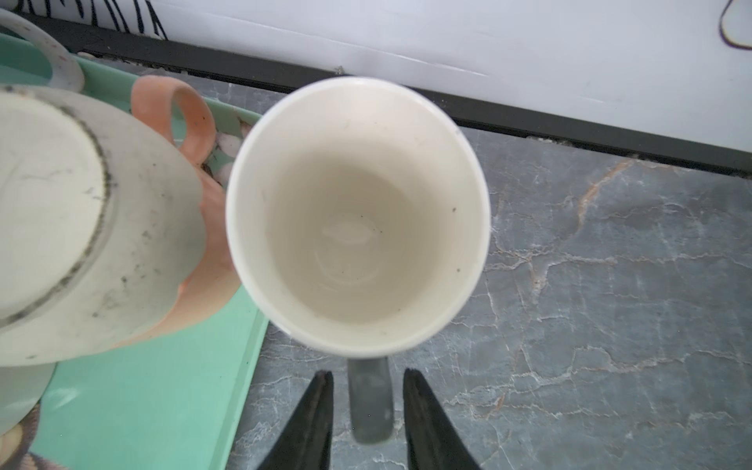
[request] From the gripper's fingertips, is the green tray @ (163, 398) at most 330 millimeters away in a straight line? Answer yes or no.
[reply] yes
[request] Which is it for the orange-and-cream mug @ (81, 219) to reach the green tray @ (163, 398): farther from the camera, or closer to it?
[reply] farther
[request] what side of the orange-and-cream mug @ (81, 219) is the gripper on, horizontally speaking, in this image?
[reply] right
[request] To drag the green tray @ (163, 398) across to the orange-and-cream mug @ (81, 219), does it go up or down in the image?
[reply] up
